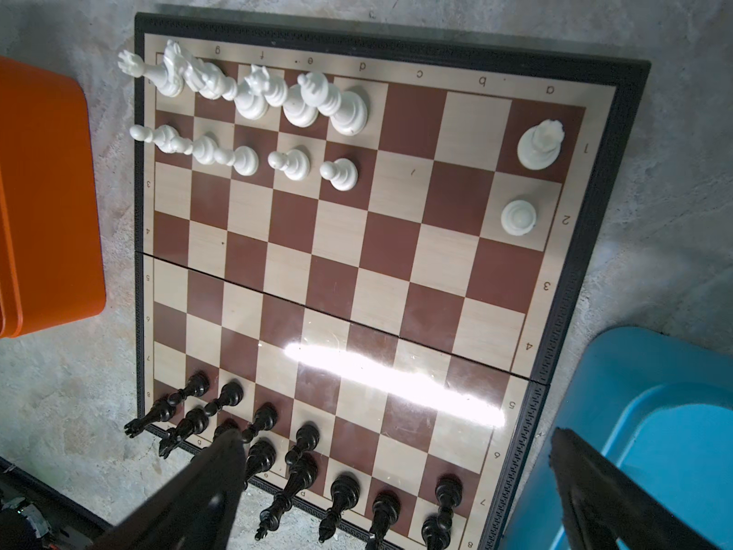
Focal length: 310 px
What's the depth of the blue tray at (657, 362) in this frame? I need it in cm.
11.5 cm.
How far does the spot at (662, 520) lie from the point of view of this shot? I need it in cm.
5.7 cm.
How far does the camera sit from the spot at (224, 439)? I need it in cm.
9.0 cm.
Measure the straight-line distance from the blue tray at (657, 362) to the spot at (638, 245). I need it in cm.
5.5 cm.
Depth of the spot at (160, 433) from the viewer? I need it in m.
0.270 m.
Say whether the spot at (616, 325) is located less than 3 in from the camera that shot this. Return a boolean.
False
